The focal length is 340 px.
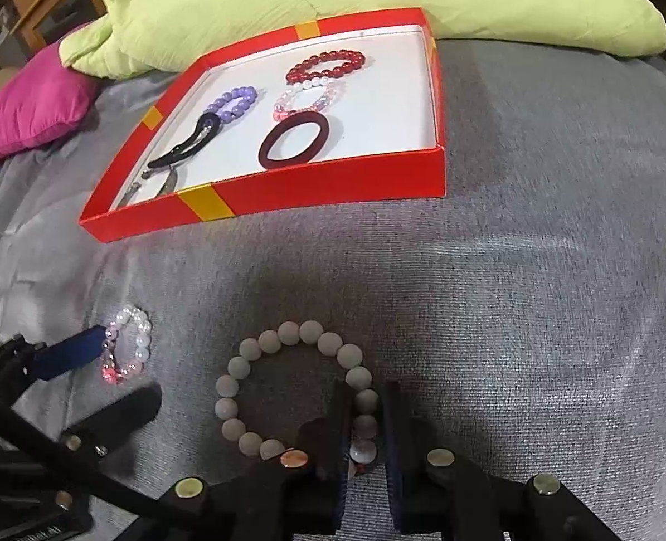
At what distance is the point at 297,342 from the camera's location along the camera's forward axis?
140 mm

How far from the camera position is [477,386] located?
0.112m

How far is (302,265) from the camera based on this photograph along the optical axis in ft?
0.527

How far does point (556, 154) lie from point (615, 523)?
0.646 ft

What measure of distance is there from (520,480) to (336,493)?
0.072 metres

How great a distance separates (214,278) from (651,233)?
0.237 meters

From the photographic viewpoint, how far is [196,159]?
242 mm

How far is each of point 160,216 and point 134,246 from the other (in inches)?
1.48

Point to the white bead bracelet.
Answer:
(267, 356)

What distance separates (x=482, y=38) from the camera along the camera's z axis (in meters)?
0.277

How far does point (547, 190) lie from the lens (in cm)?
15.3

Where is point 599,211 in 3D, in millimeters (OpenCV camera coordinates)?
(138, -35, 139)

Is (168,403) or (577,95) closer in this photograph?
(168,403)

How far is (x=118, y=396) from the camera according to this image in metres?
0.151

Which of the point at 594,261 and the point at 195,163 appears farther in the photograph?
the point at 195,163

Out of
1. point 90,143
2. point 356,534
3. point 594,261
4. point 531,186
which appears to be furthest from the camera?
point 90,143

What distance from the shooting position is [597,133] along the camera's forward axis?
0.565ft

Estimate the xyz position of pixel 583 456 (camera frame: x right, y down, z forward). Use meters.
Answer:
(0.090, 0.066, 0.086)
